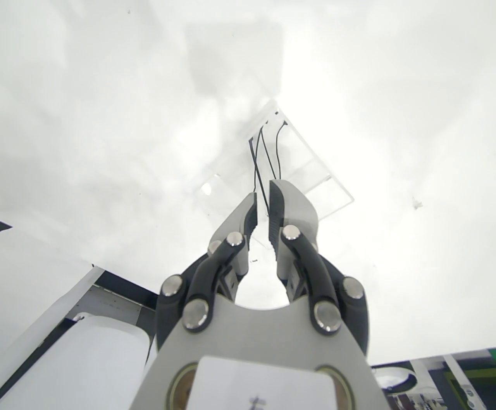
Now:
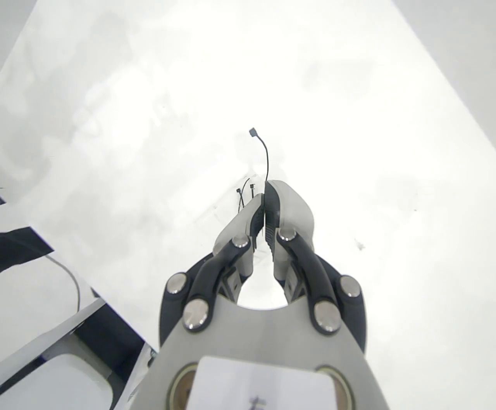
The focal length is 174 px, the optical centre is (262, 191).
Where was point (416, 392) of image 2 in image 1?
[424, 318]
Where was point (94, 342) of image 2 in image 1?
[118, 287]
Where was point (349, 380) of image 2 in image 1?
on the gripper
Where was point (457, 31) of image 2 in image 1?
out of view
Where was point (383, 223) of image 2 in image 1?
[460, 175]
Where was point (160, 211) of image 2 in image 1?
[139, 176]
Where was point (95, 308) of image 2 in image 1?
hidden
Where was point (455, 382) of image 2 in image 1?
[465, 310]
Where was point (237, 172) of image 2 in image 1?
[248, 108]
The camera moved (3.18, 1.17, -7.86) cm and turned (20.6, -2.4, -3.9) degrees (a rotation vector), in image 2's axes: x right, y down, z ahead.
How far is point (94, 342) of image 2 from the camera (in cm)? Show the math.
In image 1: (118, 287)
Lens distortion: small
Without the rotation = (118, 287) rotated by (-20.6, 2.4, 3.9) degrees = (77, 372)
Parallax in y = 372 - 342 = 30 px
Pixels from centre = 372 - 191 = 181 px
Depth = (focal length * move down - pixels from centre * move ahead) / parallax = (174 * 1.17 - 181 * (-7.86)) / 30 = (203.58 - (-1422.66)) / 30 = 1626.24 / 30 = 54.2 cm
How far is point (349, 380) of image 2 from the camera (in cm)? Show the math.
In image 1: it moves with the camera, so can't triangulate
Depth by eye: about 4.6 cm
